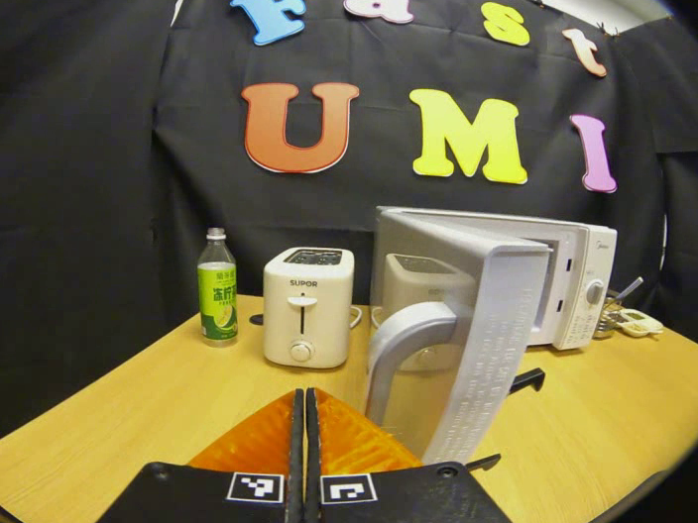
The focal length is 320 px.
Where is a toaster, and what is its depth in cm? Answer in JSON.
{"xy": [305, 271], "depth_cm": 39.0}
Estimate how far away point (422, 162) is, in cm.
72.7
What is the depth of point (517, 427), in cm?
24.3
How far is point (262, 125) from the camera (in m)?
0.732
